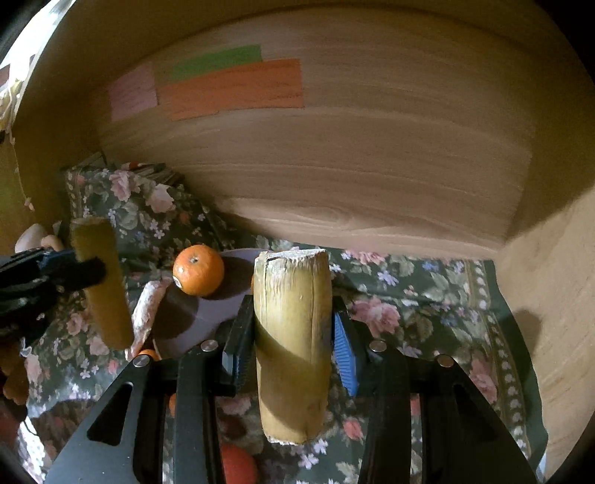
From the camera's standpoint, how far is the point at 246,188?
0.32m

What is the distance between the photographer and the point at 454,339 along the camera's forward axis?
19.3cm

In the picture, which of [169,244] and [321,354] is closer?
[321,354]

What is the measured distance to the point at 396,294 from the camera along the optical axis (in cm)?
25.0

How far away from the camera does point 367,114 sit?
205mm

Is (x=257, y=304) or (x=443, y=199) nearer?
(x=257, y=304)

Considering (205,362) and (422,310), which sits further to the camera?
(422,310)

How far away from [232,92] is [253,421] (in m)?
0.35

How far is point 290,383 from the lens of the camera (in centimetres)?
9.4

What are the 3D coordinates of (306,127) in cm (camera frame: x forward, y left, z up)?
(23.7, -1.9, 13.6)

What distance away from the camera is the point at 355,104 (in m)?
0.20

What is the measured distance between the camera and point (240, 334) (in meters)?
0.09

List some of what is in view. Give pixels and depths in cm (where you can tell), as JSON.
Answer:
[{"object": "dark purple plate", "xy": [193, 320], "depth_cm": 23.9}, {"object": "red tomato", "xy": [238, 465]}, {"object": "wooden side wall", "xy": [550, 298]}, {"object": "floral cloth", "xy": [409, 298], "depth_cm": 24.4}]

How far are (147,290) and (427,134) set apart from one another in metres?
0.35

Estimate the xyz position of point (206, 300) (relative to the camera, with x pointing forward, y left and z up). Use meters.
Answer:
(0.260, 0.100, -0.065)

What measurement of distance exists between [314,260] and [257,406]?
159mm

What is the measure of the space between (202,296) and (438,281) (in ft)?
0.98

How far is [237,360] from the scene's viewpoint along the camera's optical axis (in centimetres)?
7.2
